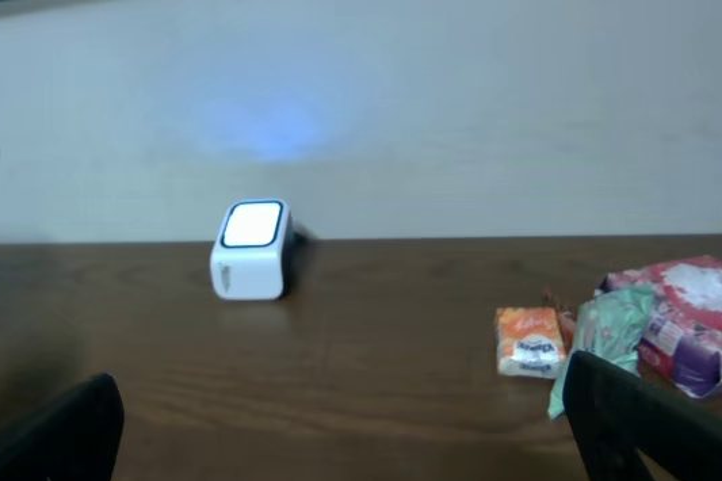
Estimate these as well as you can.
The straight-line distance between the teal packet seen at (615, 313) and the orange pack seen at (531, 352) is 74 millimeters.
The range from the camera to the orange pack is 375 millimeters.
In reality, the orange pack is 52 millimeters wide.
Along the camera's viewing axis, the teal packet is 358 millimeters out.
